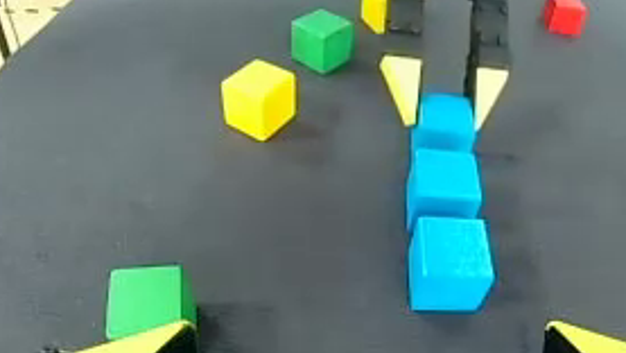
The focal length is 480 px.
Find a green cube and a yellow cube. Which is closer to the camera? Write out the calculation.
Green cube: pixel (319, 32), depth ~ 30.2 cm
Yellow cube: pixel (261, 93), depth ~ 24.8 cm
Depths: 24.8 < 30.2
Closer: yellow cube
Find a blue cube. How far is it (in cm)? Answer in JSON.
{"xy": [450, 263], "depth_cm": 18.6}
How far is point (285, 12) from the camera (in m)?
0.377
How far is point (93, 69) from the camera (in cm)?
29.9
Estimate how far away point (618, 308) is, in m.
0.209
